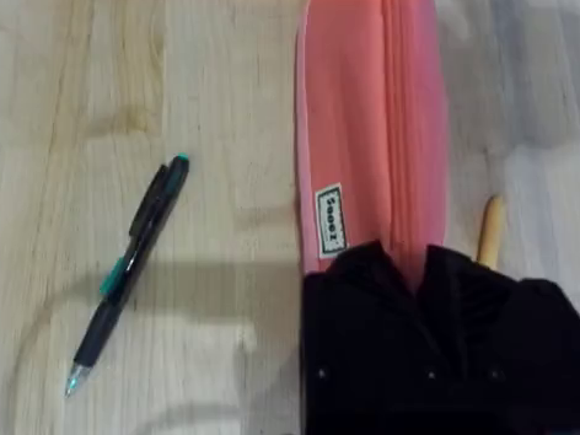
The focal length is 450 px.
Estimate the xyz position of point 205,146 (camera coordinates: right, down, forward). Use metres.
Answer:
(-0.053, -0.044, 0.280)

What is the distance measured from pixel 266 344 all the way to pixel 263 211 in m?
0.08

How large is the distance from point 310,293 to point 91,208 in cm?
16.7

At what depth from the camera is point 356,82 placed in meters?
0.21

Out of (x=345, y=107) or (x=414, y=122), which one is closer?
(x=414, y=122)

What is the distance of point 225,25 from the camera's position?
301 millimetres

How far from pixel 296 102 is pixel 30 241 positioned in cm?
18.1

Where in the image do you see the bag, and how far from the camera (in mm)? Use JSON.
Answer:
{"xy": [355, 130], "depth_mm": 207}

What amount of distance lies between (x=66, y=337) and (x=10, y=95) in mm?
152

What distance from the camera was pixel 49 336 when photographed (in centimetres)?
24.8

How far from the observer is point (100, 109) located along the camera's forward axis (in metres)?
0.28

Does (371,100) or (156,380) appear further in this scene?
(156,380)

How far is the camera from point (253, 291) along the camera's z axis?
26.3 centimetres

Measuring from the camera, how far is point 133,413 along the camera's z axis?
0.797ft

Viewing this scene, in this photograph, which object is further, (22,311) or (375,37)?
(22,311)

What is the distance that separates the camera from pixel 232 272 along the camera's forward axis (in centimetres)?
26.5

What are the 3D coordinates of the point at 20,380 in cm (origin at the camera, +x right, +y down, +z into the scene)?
(-14.6, 8.8, 24.2)

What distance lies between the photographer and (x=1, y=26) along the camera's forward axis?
286mm
